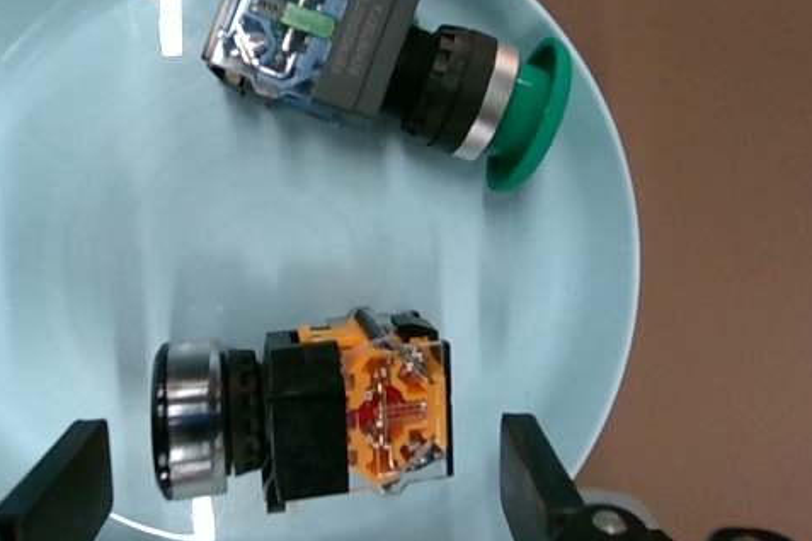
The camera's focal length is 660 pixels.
[request] How far do I need to slide sideways to line up with the light blue plate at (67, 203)?
a. right: 60 millimeters
b. left: 60 millimeters
[reply] b
